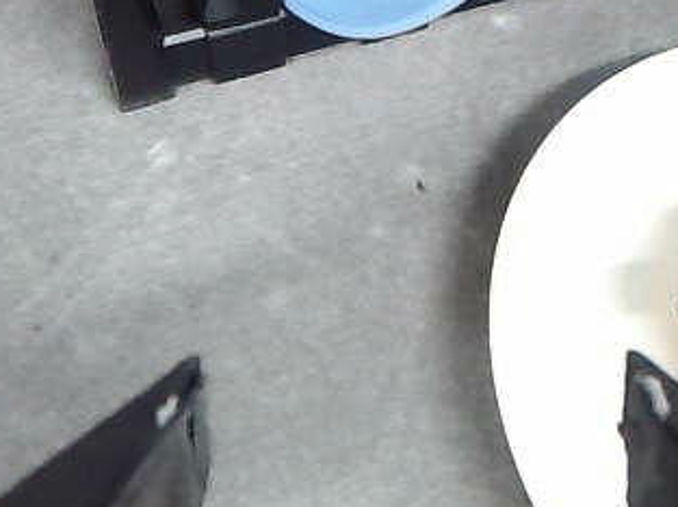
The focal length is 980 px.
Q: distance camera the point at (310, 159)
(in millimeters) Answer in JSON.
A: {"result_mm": 313}
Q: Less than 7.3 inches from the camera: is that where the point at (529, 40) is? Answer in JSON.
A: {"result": false}
